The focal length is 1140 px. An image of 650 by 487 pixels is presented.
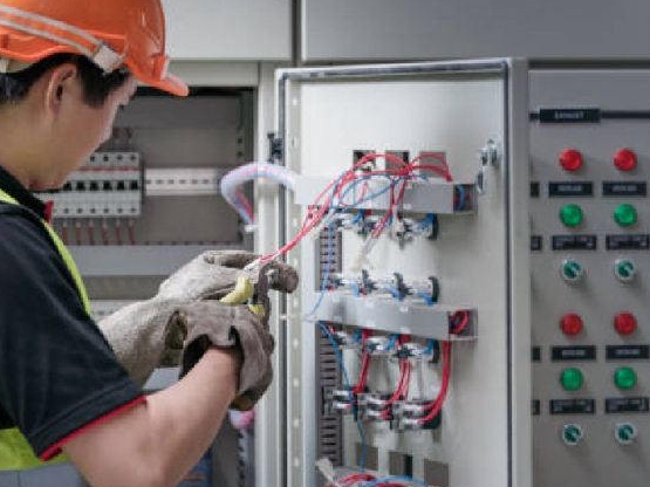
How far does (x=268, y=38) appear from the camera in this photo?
90.6 inches

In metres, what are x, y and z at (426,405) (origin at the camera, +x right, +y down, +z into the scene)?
(0.18, 0.28, 1.96)

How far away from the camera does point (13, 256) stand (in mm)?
1169

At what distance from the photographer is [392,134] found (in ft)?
6.66

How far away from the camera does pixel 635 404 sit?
90.4 inches

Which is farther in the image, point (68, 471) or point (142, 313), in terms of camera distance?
point (142, 313)

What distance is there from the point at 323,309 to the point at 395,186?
30 cm

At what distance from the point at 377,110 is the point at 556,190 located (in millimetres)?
459

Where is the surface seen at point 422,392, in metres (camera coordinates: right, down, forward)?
(0.17, 0.26, 2.00)

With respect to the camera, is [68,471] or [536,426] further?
[536,426]

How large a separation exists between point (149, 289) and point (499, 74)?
49.8 inches

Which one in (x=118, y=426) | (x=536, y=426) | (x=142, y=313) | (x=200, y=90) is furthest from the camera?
(x=200, y=90)

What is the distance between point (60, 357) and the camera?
46.1 inches

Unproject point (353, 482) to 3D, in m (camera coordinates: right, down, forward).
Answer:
(0.05, 0.43, 2.07)

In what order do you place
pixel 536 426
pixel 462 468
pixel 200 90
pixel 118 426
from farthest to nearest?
pixel 200 90 → pixel 536 426 → pixel 462 468 → pixel 118 426

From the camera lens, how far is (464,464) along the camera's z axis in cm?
190

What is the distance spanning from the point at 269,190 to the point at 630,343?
0.80 metres

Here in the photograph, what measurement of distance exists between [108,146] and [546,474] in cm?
128

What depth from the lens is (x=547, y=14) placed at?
2.33 meters

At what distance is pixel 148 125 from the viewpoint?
8.79 ft

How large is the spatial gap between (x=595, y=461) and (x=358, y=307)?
649 mm

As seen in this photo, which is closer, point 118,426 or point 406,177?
point 118,426

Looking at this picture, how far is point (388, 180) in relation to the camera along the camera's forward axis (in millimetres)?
1939
